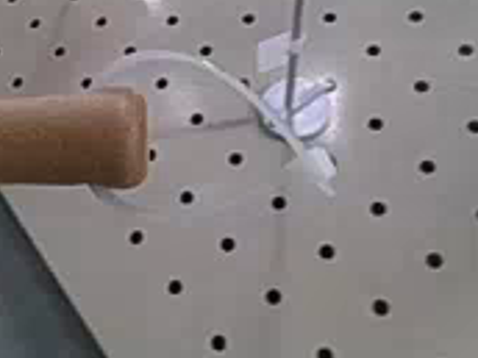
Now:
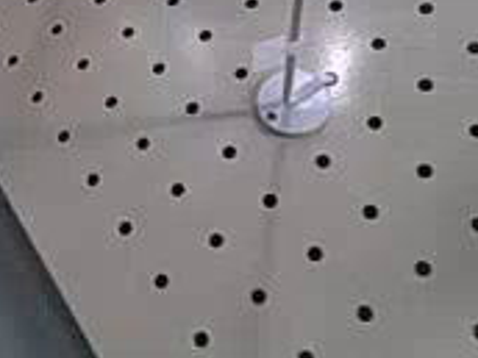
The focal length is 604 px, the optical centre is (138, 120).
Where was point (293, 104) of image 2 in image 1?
[295, 109]
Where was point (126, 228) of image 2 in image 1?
[137, 238]
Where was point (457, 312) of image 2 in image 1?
[471, 301]
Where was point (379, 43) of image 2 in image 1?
[374, 50]
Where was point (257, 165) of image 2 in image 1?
[263, 169]
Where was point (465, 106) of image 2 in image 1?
[461, 105]
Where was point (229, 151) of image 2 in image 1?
[235, 158]
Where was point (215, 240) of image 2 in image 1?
[226, 244]
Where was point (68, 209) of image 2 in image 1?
[77, 222]
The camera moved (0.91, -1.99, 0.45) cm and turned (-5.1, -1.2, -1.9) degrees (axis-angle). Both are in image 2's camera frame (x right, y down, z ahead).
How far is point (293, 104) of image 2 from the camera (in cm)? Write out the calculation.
Same point in image 1: (295, 109)
Lens distortion: small
With the camera's turn undone = (295, 109) rotated by (5.1, 1.2, 1.9) degrees = (311, 60)
Shift in y = 60 - 104 = -44 px
Pixels from centre = 60 - 120 = -60 px
Depth = (focal length * move down - pixels from centre * move ahead) / shift = (604 * (-1.99) - (-60) * 0.45) / (-44) = (-1201.96 - (-27)) / (-44) = -1174.96 / (-44) = 26.7 cm
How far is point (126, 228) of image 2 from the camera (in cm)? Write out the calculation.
Same point in image 1: (137, 238)
Lens distortion: small
With the camera's turn undone = (137, 238) rotated by (5.1, 1.2, 1.9) degrees = (147, 183)
Shift in y = 183 - 228 = -45 px
Pixels from centre = 183 - 120 = 63 px
Depth = (focal length * move down - pixels from centre * move ahead) / shift = (604 * (-1.99) - 63 * 0.45) / (-45) = (-1201.96 - 28.35) / (-45) = -1230.31 / (-45) = 27.3 cm
